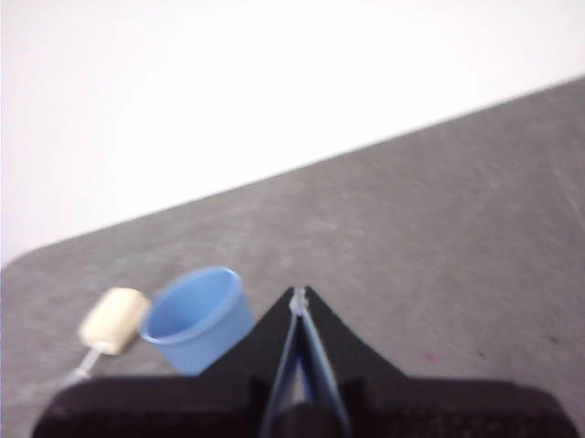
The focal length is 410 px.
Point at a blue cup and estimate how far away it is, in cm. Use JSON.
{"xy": [199, 315], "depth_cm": 37.2}
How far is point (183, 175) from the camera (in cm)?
84.7
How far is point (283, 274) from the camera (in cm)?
50.9
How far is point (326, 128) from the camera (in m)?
0.777
